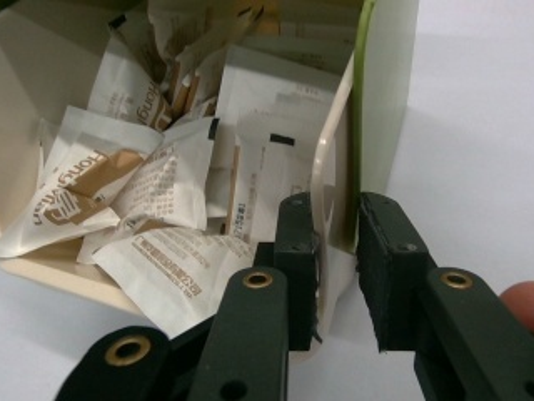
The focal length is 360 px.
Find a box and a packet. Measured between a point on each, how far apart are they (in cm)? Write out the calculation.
Box: at (27, 55), depth ≈ 11.9 cm
Packet: at (67, 211), depth ≈ 12.0 cm
Offset in the image plane ≈ 5.3 cm
Depth offset = 12.0 - 11.9 = 0.1 cm
Distance = √(offset in the image plane² + depth offset²) = √(5.3² + 0.1²) = 5.3 cm
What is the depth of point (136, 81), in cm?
16.0
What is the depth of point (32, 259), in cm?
11.6
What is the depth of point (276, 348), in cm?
5.3
